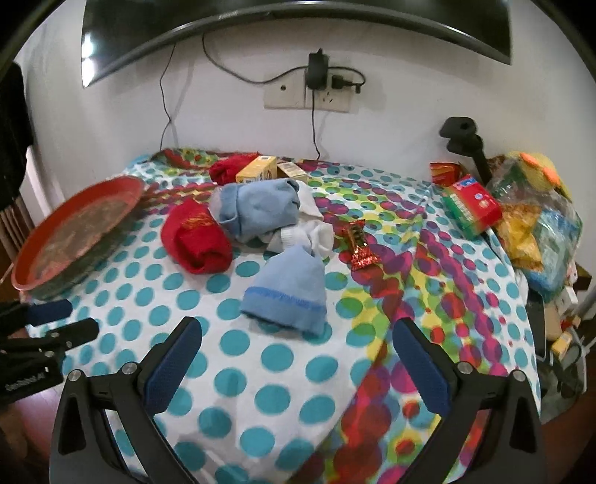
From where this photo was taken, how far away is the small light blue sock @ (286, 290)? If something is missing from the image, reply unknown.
Roughly 16.7 cm.
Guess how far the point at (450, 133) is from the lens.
29.4 cm, roughly.
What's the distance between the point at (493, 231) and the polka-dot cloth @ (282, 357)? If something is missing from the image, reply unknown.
Estimated: 33.5 cm.
